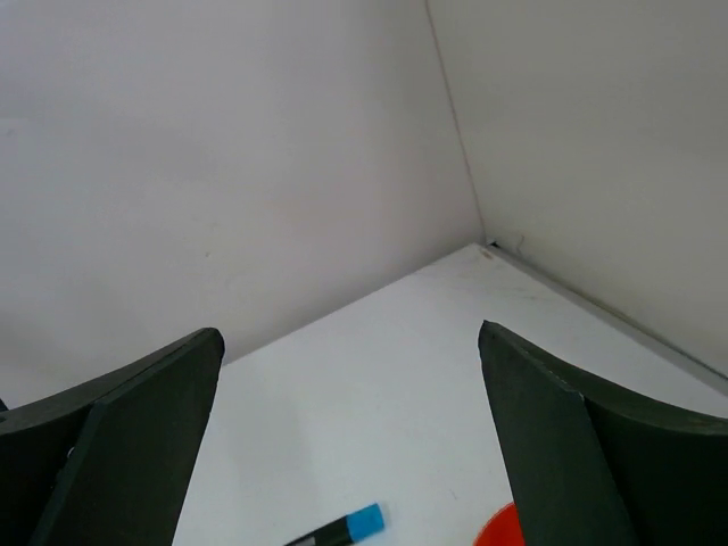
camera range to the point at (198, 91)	61 cm
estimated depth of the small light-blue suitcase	small light-blue suitcase not visible
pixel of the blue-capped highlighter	(348, 527)
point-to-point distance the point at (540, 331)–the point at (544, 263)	15 cm
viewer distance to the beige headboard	no beige headboard in view
